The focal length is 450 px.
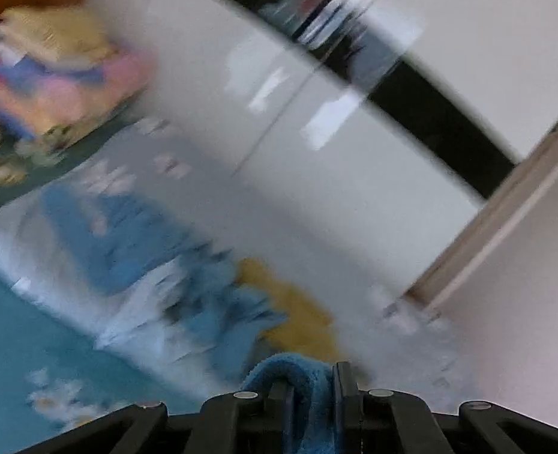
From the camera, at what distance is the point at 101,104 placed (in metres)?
1.167

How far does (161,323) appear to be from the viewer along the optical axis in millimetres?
743

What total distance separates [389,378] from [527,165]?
3.166 m

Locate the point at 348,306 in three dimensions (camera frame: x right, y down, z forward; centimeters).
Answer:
(21.9, 25.2, 140.0)

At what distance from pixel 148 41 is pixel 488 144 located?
1597mm

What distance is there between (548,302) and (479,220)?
1251 mm

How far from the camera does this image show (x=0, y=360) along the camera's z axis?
56.2 centimetres

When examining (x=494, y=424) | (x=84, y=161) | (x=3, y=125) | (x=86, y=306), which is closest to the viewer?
(x=494, y=424)

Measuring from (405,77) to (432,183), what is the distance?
1.670ft

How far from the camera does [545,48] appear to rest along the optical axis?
171.0 cm

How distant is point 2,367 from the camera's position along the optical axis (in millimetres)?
556

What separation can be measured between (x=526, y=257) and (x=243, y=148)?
238.8cm

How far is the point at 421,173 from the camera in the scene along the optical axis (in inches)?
77.88

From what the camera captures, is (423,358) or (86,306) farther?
(423,358)

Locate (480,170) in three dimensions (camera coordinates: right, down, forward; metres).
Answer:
(0.943, -0.282, 1.957)

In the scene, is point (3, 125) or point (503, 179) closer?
point (3, 125)

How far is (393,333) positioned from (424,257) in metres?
0.786

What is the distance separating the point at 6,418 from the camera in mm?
496

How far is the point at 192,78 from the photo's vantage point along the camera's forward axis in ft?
6.022

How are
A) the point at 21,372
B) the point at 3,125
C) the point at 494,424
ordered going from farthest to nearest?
1. the point at 3,125
2. the point at 21,372
3. the point at 494,424

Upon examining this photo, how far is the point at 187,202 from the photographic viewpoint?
4.249ft

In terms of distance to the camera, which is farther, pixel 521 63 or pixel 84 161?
pixel 521 63

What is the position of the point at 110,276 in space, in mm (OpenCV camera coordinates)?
(-314, 86, 786)
